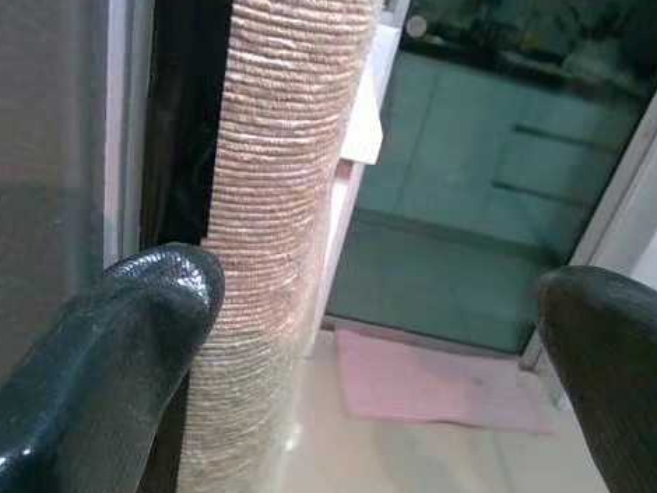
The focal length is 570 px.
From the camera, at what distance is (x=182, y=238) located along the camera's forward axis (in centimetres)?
11.5

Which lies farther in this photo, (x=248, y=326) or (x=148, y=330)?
(x=248, y=326)

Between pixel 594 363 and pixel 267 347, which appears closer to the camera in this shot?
pixel 594 363

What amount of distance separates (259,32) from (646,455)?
0.087m

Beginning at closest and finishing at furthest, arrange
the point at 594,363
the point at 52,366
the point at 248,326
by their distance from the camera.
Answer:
the point at 52,366
the point at 594,363
the point at 248,326

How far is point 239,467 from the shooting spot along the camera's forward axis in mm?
162

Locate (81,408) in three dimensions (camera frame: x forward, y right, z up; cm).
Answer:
(6.0, -2.6, -1.7)

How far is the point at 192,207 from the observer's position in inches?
4.47

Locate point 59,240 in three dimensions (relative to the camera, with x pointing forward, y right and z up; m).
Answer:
(0.110, -0.053, 0.001)

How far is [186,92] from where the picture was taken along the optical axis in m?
0.104

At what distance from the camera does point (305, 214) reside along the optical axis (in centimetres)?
12.8

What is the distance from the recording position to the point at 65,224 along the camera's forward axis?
0.108 meters

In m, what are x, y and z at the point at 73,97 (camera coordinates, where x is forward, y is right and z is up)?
(0.101, -0.046, 0.027)

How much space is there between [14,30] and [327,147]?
0.062 m

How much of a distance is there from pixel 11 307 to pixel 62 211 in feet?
0.101

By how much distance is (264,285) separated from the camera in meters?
0.132

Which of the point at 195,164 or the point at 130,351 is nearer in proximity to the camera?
the point at 130,351

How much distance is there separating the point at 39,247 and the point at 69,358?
0.186 feet

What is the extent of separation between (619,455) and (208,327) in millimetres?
64

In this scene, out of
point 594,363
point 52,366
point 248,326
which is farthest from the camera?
point 248,326

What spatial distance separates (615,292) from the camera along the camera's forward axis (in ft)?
0.281

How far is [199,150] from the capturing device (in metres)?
0.109
